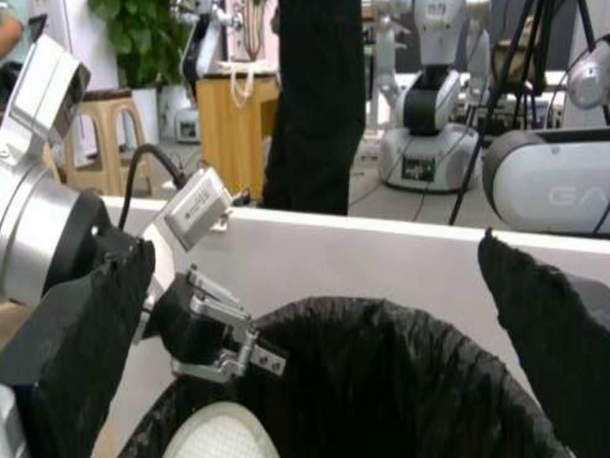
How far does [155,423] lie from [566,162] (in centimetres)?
90.0

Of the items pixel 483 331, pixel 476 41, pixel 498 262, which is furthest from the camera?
pixel 476 41

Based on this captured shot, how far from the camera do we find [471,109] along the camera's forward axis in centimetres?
237.1

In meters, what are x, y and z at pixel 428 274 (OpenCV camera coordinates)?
(0.127, 0.035, 0.417)

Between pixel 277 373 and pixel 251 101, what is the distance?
1.95 m

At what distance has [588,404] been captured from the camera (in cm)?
8.6

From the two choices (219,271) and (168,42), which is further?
(168,42)

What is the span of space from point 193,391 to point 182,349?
0.04 meters

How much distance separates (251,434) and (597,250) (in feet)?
1.07

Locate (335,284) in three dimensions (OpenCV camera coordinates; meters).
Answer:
(0.033, 0.047, 0.452)

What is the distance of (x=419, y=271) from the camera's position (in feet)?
1.38

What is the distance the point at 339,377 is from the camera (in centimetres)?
31.8

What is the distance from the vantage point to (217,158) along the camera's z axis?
7.466 feet

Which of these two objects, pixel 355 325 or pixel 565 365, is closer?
pixel 565 365

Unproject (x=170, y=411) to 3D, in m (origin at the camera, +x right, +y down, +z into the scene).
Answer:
(-0.097, 0.098, 0.279)

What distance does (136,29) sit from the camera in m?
3.34

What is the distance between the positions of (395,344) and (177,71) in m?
3.78

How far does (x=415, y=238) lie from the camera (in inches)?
16.27

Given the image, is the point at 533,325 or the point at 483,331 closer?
the point at 533,325

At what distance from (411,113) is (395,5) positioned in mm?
469

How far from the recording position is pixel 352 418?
322 mm

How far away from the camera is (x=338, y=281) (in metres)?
0.45

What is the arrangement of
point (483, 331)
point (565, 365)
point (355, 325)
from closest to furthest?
point (565, 365) < point (355, 325) < point (483, 331)
